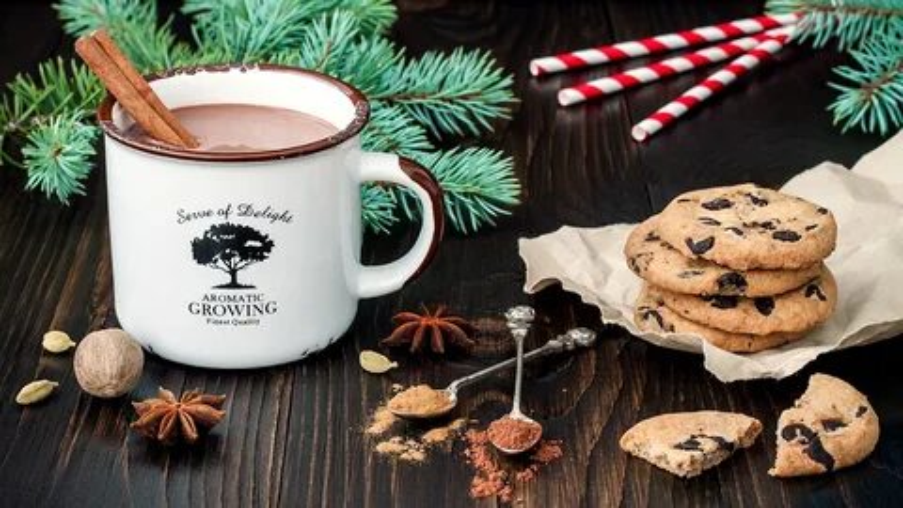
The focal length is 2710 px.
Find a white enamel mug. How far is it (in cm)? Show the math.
Position in the image: (249, 224)
Opposite edges: (113, 277), (414, 164)
Size in the image = √((414 − 113)² + (277 − 164)²) = 322 px
Actual size ≈ 10.3 cm
Distance = focal length × actual size / size in the image = 2710 × 10.3 / 322 = 86.7 cm
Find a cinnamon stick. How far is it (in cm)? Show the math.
Position in the image: (132, 89)
Opposite edges: (83, 36), (185, 147)
Size in the image = √((185 − 83)² + (147 − 36)²) = 151 px
Actual size ≈ 4.9 cm
Distance = focal length × actual size / size in the image = 2710 × 4.9 / 151 = 87.9 cm
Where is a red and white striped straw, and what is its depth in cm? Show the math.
Position in the image: (659, 44)
Opposite edges: (531, 68), (798, 15)
Size in the image = √((798 − 531)² + (68 − 15)²) = 272 px
Actual size ≈ 11.8 cm
Distance = focal length × actual size / size in the image = 2710 × 11.8 / 272 = 117.6 cm
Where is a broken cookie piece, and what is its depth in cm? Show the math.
Position in the image: (691, 439)
Opposite edges: (621, 446), (760, 429)
Size in the image = √((760 − 621)² + (446 − 429)²) = 140 px
Actual size ≈ 4.4 cm
Distance = focal length × actual size / size in the image = 2710 × 4.4 / 140 = 85.2 cm
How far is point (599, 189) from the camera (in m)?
1.039
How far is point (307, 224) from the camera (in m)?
0.864
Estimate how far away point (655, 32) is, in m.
1.210
